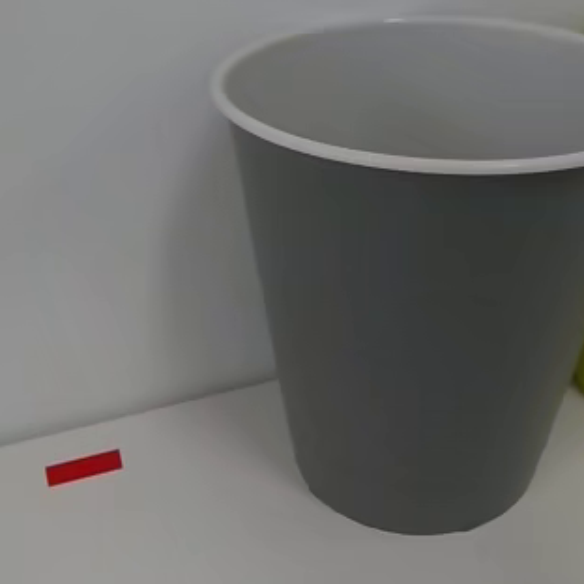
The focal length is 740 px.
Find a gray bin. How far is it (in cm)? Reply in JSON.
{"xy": [433, 253], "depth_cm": 28.3}
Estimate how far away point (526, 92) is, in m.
0.404
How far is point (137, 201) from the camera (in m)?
0.413
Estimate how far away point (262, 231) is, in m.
0.327
